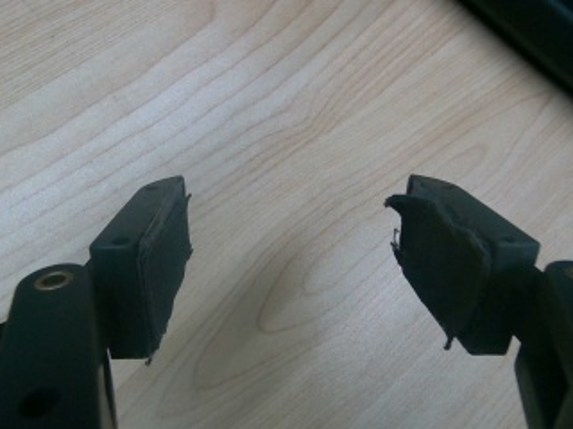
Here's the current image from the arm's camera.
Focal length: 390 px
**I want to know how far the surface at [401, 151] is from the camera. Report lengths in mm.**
Roughly 169 mm.

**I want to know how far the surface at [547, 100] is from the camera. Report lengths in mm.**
Roughly 187 mm.

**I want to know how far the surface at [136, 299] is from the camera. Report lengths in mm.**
Roughly 75 mm.

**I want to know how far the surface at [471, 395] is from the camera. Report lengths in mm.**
Roughly 149 mm.

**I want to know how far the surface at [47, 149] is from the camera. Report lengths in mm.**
Roughly 148 mm.

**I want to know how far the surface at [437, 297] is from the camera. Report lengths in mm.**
Roughly 93 mm.

